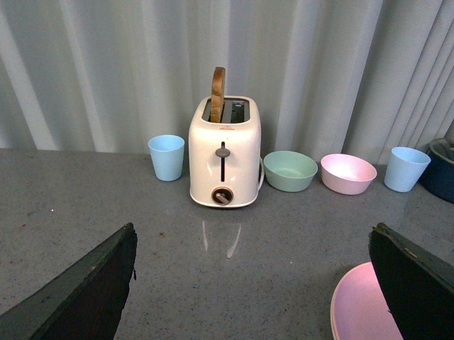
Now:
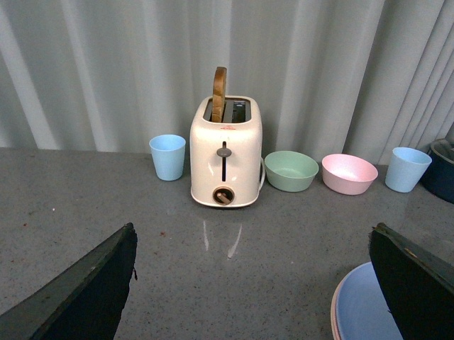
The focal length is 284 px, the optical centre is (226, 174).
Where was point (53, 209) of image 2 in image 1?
[52, 210]
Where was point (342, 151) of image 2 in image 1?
[341, 151]
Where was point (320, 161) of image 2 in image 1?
[319, 161]
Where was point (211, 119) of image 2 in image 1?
[209, 119]
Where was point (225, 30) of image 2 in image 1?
[224, 30]
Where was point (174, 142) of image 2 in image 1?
[173, 143]
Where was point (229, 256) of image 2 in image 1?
[228, 257]
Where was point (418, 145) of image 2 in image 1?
[417, 145]
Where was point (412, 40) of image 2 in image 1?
[411, 39]
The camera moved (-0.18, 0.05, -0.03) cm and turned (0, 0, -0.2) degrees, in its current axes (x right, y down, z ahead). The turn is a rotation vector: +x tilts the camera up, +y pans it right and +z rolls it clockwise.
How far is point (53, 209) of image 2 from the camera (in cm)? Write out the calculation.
In image 1: (52, 210)
Lens distortion: small
Corrected for the turn = (52, 210) rotated by (0, 0, 0.2) degrees = (52, 209)
Parallax in x = 52 - 53 = -1 px, too small to triangulate
Depth by eye ≈ 54.4 cm
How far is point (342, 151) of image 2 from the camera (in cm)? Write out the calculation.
In image 1: (341, 151)
Lens distortion: small
Corrected for the turn = (341, 151) rotated by (0, 0, 0.2) degrees = (341, 151)
Parallax in x = 341 - 342 = -1 px, too small to triangulate
Depth by eye ≈ 74.8 cm
